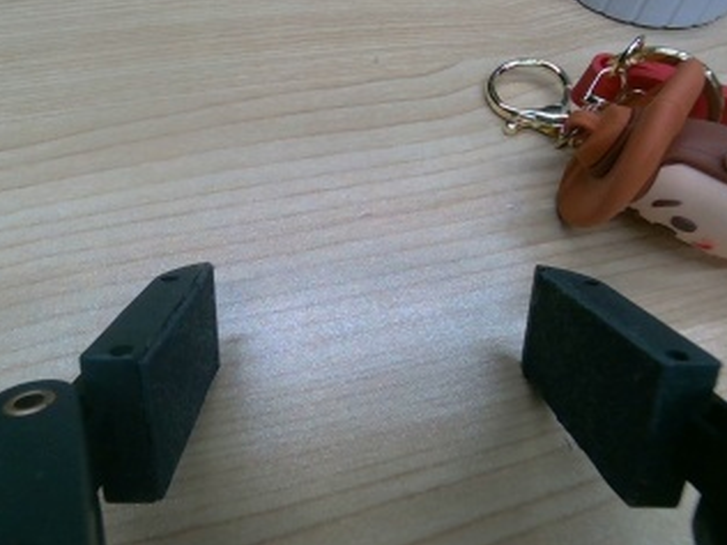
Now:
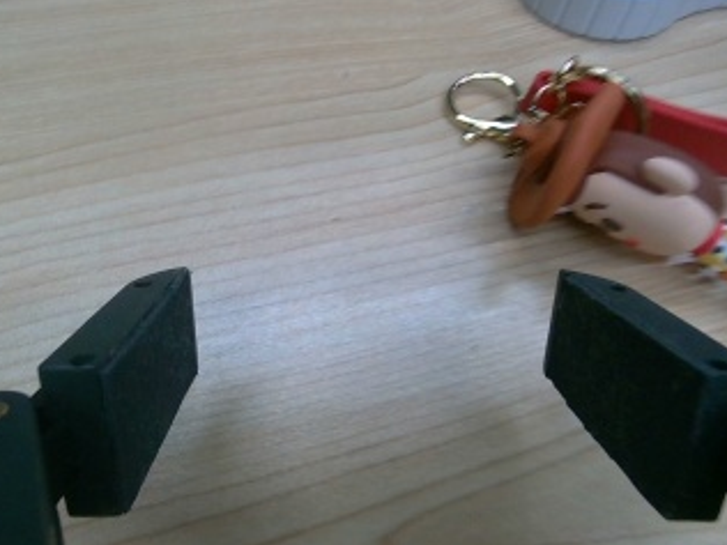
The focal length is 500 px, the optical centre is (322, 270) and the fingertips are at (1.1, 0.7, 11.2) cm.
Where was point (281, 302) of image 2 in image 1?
[307, 306]
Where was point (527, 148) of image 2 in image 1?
[585, 138]
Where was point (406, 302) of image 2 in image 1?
[446, 308]
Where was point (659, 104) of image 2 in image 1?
out of view
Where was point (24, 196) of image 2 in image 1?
[25, 185]
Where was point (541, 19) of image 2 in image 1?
[586, 5]
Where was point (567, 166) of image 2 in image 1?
[639, 157]
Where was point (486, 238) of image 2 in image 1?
[533, 238]
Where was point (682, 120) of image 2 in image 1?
out of view
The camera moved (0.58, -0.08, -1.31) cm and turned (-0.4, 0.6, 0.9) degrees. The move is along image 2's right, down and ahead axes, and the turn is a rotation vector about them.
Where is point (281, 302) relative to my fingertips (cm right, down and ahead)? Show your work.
Same point in image 1: (307, 306)
Lens distortion: small
Corrected for the turn = (307, 306) rotated by (0.4, -0.6, -0.9) degrees = (302, 303)
Parallax in x = 302 - 281 = 21 px
Pixels from centre = 302 - 322 = -20 px
Depth = (focal length * move right - pixels from centre * move ahead) / parallax = (500 * 0.58 - (-20) * (-1.31)) / 21 = (290 - 26.2) / 21 = 263.8 / 21 = 12.6 cm
Right of the camera = (x - centre x) * depth / focal length = (281 - 322) * 12.6 / 500 = -1.0 cm
Down from the camera = (y - centre y) * depth / focal length = (302 - 270) * 12.6 / 500 = 0.8 cm
From the fingertips = (right, down, depth) - fingertips = (-1.0, 0.8, 12.6) - (1.1, 0.7, 11.2) = (-2.1, 0.1, 1.4) cm
Between the fingers? maybe
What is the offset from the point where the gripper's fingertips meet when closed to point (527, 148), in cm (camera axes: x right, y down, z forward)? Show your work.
Same point in image 1: (585, 138)
Lens distortion: small
Corrected for the turn = (585, 138) rotated by (0.4, -0.6, -0.9) degrees = (577, 131)
Parallax in x = 577 - 527 = 50 px
Pixels from centre = 577 - 322 = 255 px
Depth = (focal length * move right - pixels from centre * move ahead) / parallax = (500 * 0.58 - 255 * (-1.31)) / 50 = (290 - (-334.05)) / 50 = 624.05 / 50 = 12.5 cm
Right of the camera = (x - centre x) * depth / focal length = (527 - 322) * 12.5 / 500 = 5.1 cm
Down from the camera = (y - centre y) * depth / focal length = (148 - 270) * 12.5 / 500 = -3.0 cm
From the fingertips = (right, down, depth) - fingertips = (5.1, -3.0, 12.5) - (1.1, 0.7, 11.2) = (4.0, -3.7, 1.3) cm
Between the fingers? no
